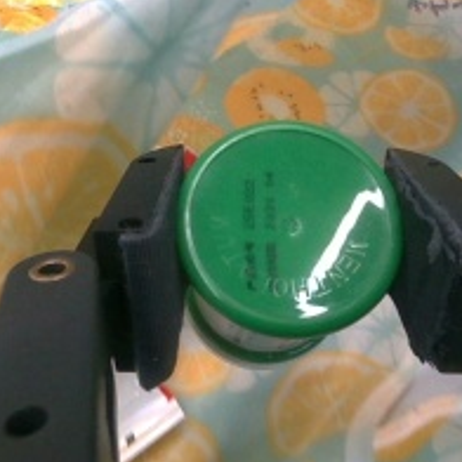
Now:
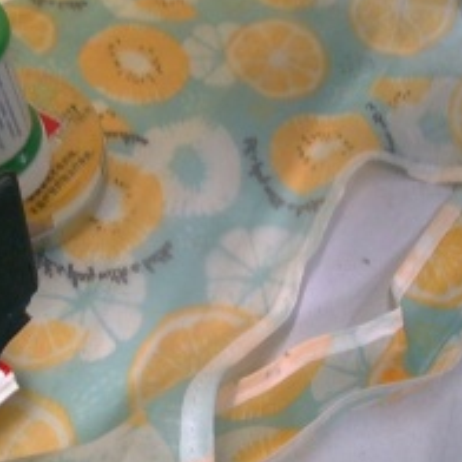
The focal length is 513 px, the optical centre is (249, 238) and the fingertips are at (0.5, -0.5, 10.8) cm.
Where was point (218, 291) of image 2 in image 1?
[348, 338]
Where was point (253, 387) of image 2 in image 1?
[385, 436]
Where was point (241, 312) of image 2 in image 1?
[371, 361]
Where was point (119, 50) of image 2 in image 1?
[261, 94]
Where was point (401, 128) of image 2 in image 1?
out of view
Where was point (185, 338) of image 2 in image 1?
[317, 380]
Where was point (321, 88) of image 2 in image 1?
[450, 142]
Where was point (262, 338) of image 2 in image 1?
[397, 392]
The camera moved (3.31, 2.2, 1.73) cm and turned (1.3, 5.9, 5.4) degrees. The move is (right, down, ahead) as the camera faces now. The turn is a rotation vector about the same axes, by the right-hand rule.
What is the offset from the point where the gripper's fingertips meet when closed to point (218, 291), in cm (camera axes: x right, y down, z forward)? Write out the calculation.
In image 1: (348, 338)
Lens distortion: small
Corrected for the turn = (348, 338) rotated by (-1.3, -5.9, -5.4) degrees = (304, 341)
Disparity in x = 304 - 218 = 86 px
Pixels from centre = 304 - 249 = 55 px
Depth = (focal length · move right - pixels from centre · move ahead) / disparity = (513 · 3.31 - 55 · 1.73) / 86 = (1698.03 - 95.15) / 86 = 1602.88 / 86 = 18.6 cm
Right of the camera = (x - centre x) · depth / focal length = (218 - 249) · 18.6 / 513 = -1.1 cm
Down from the camera = (y - centre y) · depth / focal length = (291 - 238) · 18.6 / 513 = 1.9 cm
From the fingertips = (right, down, depth) - fingertips = (-1.1, 1.9, 18.6) - (0.5, -0.5, 10.8) = (-1.6, 2.4, 7.8) cm
If I closed now, would that point be between the fingertips? no
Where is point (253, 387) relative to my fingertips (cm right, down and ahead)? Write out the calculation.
In image 1: (385, 436)
Lens distortion: small
Corrected for the turn = (385, 436) rotated by (-1.3, -5.9, -5.4) degrees = (349, 434)
Disparity in x = 349 - 253 = 96 px
Pixels from centre = 349 - 249 = 100 px
Depth = (focal length · move right - pixels from centre · move ahead) / disparity = (513 · 3.31 - 100 · 1.73) / 96 = (1698.03 - 173) / 96 = 1525.03 / 96 = 15.9 cm
Right of the camera = (x - centre x) · depth / focal length = (253 - 249) · 15.9 / 513 = 0.1 cm
Down from the camera = (y - centre y) · depth / focal length = (387 - 238) · 15.9 / 513 = 4.6 cm
From the fingertips = (right, down, depth) - fingertips = (0.1, 4.6, 15.9) - (0.5, -0.5, 10.8) = (-0.4, 5.1, 5.1) cm
If I closed now, would that point be between the fingertips? no
